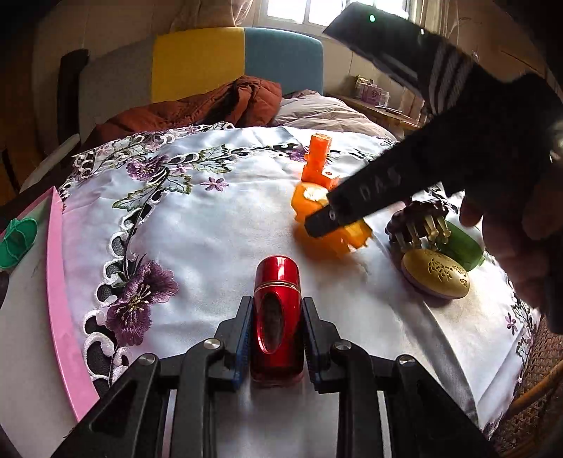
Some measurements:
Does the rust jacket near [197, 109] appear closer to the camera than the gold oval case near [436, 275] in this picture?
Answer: No
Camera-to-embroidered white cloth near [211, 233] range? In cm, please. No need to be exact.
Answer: 16 cm
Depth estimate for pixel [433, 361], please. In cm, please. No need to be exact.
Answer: 10 cm
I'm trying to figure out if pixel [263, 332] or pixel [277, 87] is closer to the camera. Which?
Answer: Pixel [263, 332]
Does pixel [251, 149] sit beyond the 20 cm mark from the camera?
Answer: Yes
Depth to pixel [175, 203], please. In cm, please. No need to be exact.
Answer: 18 cm
